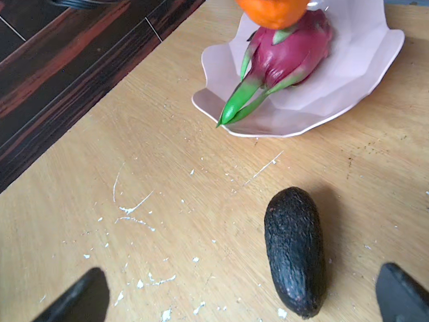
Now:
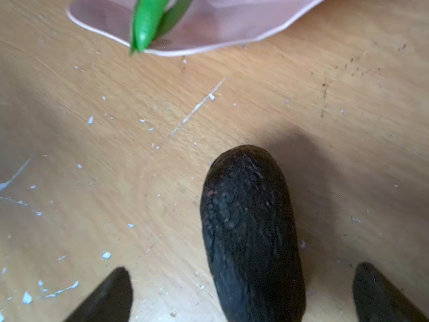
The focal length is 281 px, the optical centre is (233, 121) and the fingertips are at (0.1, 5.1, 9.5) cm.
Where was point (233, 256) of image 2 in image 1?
[283, 246]
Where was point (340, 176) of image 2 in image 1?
[358, 217]
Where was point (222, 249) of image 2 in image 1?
[276, 241]
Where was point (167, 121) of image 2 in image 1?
[243, 176]
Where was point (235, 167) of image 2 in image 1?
[287, 196]
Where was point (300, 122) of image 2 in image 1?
[332, 181]
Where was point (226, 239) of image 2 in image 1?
[279, 235]
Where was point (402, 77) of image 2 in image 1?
[403, 157]
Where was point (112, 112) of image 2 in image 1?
[207, 168]
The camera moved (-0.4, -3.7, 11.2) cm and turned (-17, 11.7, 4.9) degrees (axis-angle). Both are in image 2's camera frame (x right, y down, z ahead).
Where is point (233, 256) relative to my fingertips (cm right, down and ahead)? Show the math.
In image 1: (283, 246)
Lens distortion: small
Without the rotation = (283, 246) rotated by (17, -11.7, -4.9) degrees = (229, 152)
Shift in y = 152 - 256 = -104 px
Pixels from centre = 152 - 121 = 31 px
Depth = (focal length · move down - pixels from centre · move ahead) / shift = (281 · (-3.7) - 31 · 11.2) / (-104) = (-1039.7 - 347.2) / (-104) = -1386.9 / (-104) = 13.3 cm
Right of the camera ≈ 0.0 cm
Down from the camera ≈ 6.0 cm
Offset = (right, down, depth) - fingertips = (0.0, 6.0, 13.3) - (0.1, 5.1, 9.5) = (-0.1, 0.9, 3.8) cm
If I closed now, would that point be between the fingertips? no
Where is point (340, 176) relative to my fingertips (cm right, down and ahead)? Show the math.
In image 1: (358, 217)
Lens distortion: small
Without the rotation = (358, 217) rotated by (17, -11.7, -4.9) degrees = (293, 119)
Shift in y = 119 - 176 = -57 px
Pixels from centre = 119 - 121 = -2 px
Depth = (focal length · move down - pixels from centre · move ahead) / shift = (281 · (-3.7) - (-2) · 11.2) / (-57) = (-1039.7 - (-22.4)) / (-57) = -1017.3 / (-57) = 17.8 cm
Right of the camera ≈ 6.8 cm
Down from the camera ≈ 3.2 cm
Offset = (right, down, depth) - fingertips = (6.8, 3.2, 17.8) - (0.1, 5.1, 9.5) = (6.7, -1.9, 8.3) cm
If I closed now, would that point be between the fingertips? no
